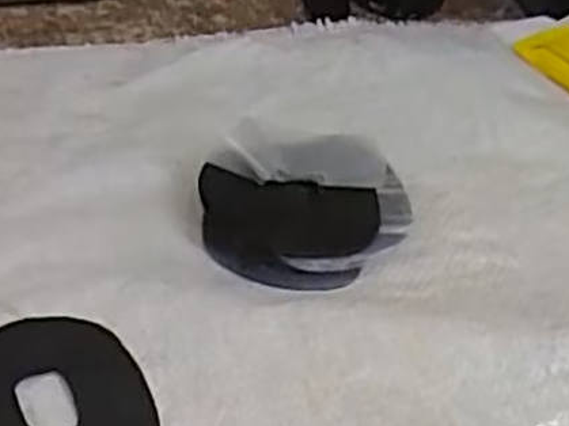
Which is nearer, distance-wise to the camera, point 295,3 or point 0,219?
point 0,219

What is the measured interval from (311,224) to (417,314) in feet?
0.204

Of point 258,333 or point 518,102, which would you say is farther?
point 518,102

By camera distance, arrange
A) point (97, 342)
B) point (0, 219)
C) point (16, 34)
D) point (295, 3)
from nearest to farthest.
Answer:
point (97, 342) → point (0, 219) → point (16, 34) → point (295, 3)

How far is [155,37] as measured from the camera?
0.557 m

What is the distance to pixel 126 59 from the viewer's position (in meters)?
0.532

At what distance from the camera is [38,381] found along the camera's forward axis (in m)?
0.357

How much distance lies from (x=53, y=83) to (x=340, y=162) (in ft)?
0.559

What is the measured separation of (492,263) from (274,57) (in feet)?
0.599

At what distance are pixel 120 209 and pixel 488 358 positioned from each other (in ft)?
0.586

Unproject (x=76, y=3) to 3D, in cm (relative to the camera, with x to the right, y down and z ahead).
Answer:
(-12.8, -12.9, 56.6)

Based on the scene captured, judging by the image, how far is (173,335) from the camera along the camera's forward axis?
38.9 centimetres

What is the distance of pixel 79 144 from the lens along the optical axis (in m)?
0.472

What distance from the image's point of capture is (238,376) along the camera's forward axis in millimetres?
379

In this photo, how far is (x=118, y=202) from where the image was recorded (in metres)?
0.443

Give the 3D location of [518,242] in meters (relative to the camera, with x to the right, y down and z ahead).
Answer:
(0.113, 0.014, 0.466)

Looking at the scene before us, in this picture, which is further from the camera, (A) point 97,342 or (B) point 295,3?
(B) point 295,3

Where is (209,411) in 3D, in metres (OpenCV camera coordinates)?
(-0.029, 0.077, 0.365)

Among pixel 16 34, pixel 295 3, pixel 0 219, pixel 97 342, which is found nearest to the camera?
pixel 97 342

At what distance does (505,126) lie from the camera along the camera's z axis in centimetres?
53.2

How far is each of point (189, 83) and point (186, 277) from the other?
0.149 meters

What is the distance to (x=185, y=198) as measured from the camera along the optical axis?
0.446 metres

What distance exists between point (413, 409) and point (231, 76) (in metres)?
0.232
